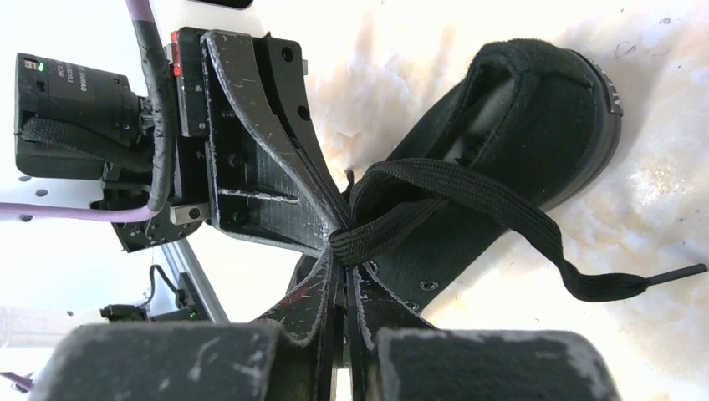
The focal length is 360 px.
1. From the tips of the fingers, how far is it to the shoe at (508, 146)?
2.9 in
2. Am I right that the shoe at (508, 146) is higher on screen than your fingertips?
yes
